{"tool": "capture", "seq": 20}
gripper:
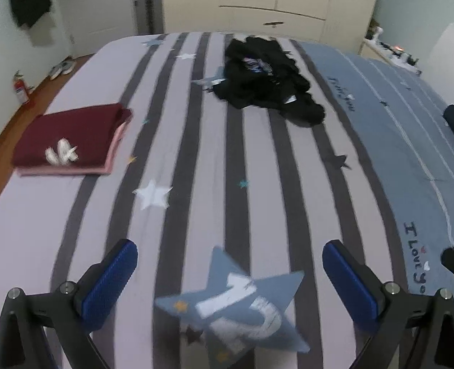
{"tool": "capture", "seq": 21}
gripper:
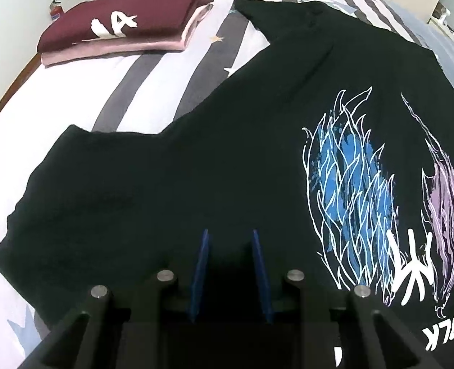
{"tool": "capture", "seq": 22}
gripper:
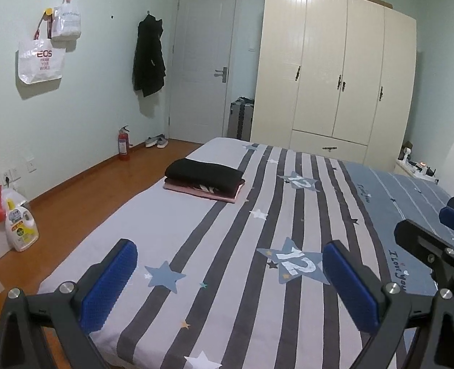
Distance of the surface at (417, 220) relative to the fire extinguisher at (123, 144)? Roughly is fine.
Around 104 inches.
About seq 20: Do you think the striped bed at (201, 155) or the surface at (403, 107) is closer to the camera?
Should be the striped bed at (201, 155).
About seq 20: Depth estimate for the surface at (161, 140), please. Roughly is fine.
Roughly 18 inches.
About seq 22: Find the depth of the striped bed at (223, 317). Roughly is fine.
Close to 18 inches.
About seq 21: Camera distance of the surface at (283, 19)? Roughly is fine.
Estimated at 12 inches.
